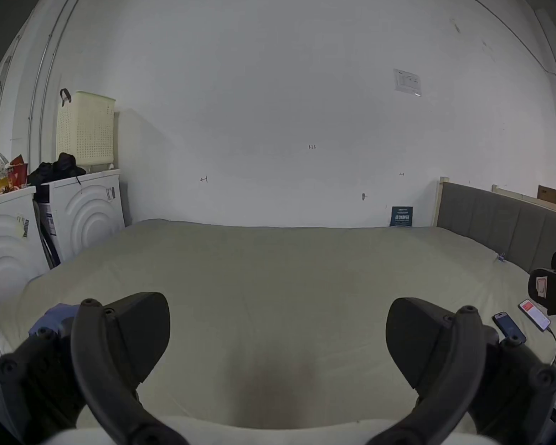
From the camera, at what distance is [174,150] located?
109.8 cm

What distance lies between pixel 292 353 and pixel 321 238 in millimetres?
692

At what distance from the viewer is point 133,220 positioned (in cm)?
124.5

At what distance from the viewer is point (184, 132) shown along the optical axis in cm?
106.1

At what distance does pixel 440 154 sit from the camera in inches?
42.07

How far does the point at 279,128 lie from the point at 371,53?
813mm

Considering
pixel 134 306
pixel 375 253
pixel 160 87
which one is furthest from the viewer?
pixel 160 87

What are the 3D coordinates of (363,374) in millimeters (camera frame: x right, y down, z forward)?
(162, 298, 300)

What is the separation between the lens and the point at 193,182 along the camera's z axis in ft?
3.797

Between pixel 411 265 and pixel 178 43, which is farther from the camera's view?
pixel 178 43

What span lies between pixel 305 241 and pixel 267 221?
0.340 metres

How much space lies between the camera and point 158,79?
94.0 cm

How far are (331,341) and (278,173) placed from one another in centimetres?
93.1

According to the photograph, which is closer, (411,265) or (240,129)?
(411,265)

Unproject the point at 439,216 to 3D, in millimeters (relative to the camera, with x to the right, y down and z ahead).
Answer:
(1089, -14, 1079)

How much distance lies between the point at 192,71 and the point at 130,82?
1.692 ft

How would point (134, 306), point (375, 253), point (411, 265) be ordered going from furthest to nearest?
1. point (375, 253)
2. point (411, 265)
3. point (134, 306)

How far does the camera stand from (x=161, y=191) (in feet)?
3.865

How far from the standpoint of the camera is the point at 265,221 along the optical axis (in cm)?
121.7

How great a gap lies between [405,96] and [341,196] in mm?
815

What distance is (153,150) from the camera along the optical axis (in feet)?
3.593

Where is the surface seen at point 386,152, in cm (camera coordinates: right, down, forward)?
(67.4, -42.1, 108.8)

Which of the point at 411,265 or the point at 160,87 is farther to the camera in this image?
the point at 160,87
